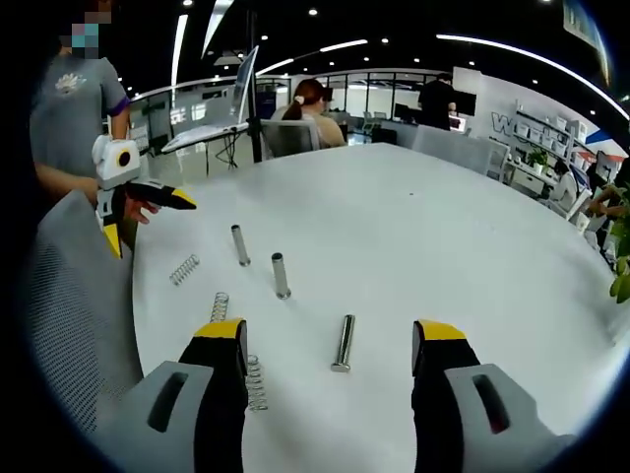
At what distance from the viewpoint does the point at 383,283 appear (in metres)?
0.24

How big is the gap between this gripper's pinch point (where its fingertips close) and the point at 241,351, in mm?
62

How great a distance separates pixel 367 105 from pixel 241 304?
5960 millimetres

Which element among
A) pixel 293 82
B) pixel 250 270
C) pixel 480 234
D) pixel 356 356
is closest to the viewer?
pixel 356 356

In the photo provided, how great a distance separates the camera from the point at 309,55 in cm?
408.7

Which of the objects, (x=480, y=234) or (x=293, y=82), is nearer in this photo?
(x=480, y=234)

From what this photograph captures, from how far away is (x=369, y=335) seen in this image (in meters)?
0.18

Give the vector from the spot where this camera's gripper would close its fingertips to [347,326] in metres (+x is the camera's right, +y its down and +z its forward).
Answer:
(0.020, 0.029, 0.061)

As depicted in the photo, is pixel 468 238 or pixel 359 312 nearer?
pixel 359 312

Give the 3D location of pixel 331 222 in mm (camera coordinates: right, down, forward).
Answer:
(14, -18, 361)

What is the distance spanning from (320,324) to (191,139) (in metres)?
0.56

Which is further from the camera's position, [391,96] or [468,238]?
[391,96]

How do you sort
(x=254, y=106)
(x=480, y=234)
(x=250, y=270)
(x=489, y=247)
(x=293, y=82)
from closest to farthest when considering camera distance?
(x=250, y=270) → (x=489, y=247) → (x=480, y=234) → (x=254, y=106) → (x=293, y=82)

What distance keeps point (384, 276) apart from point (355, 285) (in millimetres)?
41

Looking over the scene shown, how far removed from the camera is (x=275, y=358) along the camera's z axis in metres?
0.16

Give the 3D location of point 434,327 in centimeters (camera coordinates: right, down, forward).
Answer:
(5.5, 4.7, 8.5)

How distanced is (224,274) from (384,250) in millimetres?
226

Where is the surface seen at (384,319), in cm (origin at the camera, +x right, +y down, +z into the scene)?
(6.4, 9.2, 19.9)

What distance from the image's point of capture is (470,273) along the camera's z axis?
0.819 feet

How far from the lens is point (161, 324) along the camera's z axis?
0.562 ft

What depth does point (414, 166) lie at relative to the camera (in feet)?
2.41

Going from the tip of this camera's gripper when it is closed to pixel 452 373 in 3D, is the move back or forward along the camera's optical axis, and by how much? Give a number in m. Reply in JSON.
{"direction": "back", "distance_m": 0.074}

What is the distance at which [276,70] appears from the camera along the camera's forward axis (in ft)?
14.64

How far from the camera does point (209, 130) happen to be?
0.53 metres

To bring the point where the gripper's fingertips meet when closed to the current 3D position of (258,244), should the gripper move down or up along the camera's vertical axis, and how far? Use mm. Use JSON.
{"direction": "up", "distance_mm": 43}

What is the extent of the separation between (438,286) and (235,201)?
42.0 centimetres

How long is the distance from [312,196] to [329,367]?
0.35m
